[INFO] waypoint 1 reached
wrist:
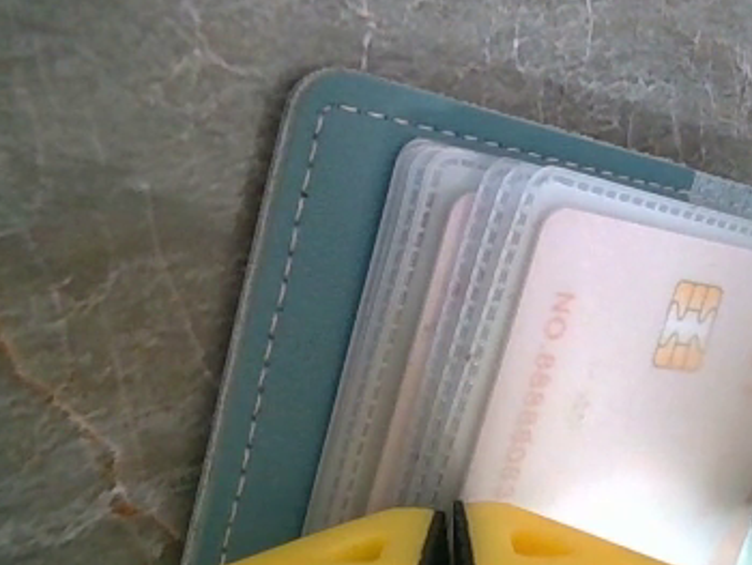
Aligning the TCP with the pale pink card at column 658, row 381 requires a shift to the right.
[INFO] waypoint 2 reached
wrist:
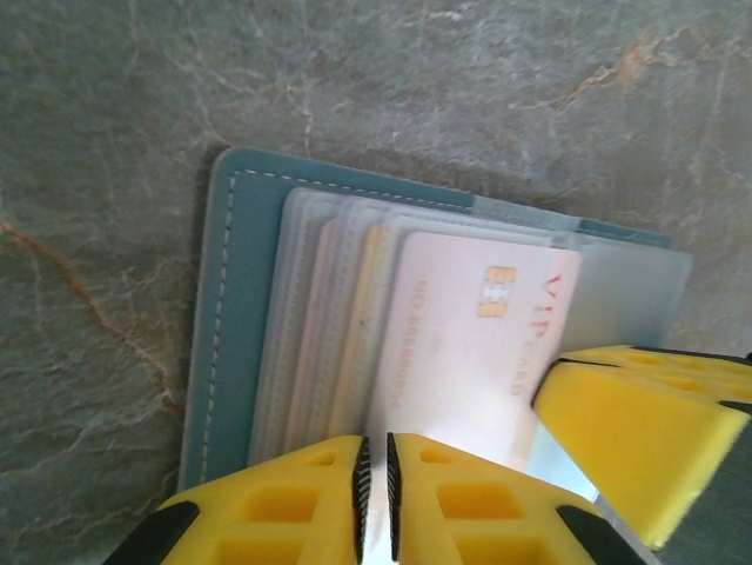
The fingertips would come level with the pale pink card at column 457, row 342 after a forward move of 1.4 cm.
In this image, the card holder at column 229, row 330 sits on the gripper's left.
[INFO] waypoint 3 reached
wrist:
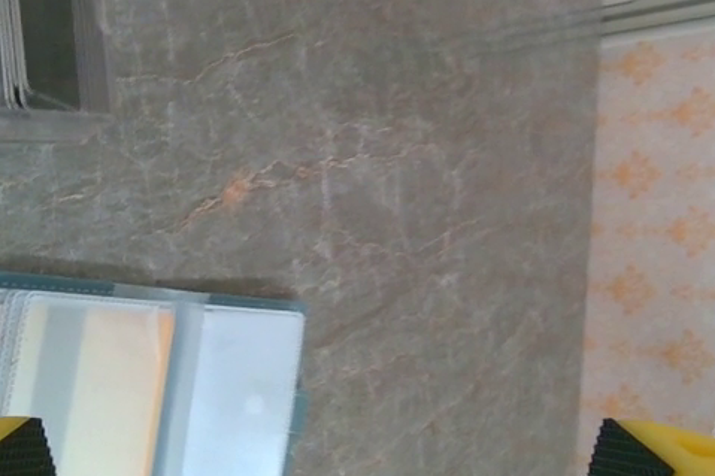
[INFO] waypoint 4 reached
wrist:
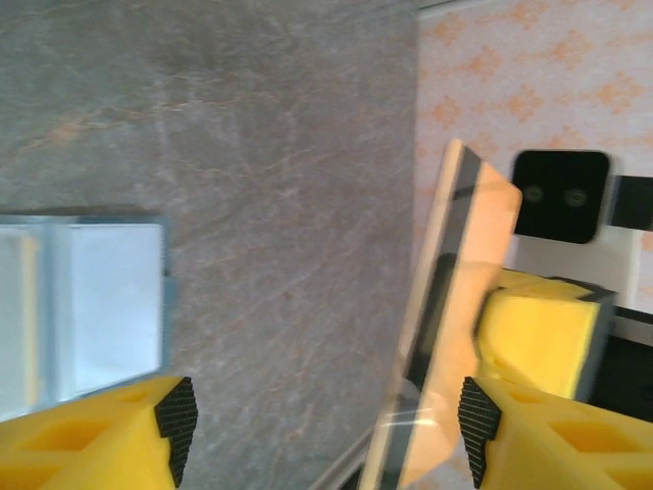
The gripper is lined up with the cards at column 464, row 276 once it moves 3.5 cm to the right and 2.0 cm up.
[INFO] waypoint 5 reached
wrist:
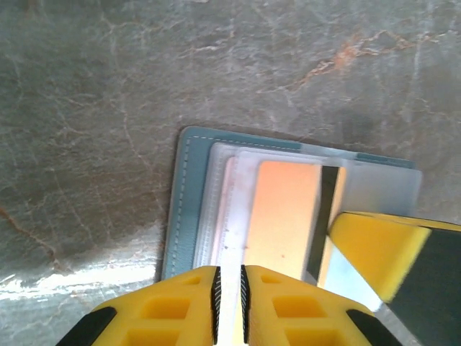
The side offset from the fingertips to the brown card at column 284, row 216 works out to 2.5 cm to the right.
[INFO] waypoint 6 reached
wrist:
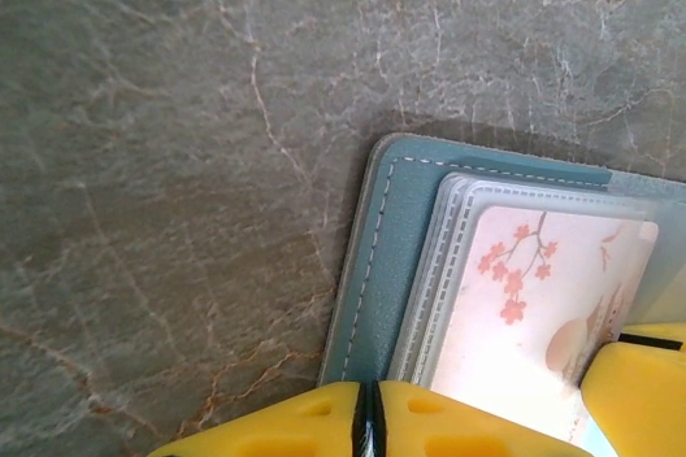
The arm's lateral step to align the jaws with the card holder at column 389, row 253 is 0.3 cm to the right.
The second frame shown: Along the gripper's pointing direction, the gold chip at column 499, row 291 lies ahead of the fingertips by 2.1 cm.
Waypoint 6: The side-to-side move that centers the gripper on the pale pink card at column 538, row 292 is 3.3 cm to the right.
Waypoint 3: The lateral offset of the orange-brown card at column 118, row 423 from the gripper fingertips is 6.7 cm to the left.
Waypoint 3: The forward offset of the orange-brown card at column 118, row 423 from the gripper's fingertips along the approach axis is 7.7 cm.
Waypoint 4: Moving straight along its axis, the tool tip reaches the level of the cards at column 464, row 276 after 2.1 cm.
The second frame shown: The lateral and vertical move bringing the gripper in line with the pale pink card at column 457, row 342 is 1.7 cm to the right and 1.8 cm up.
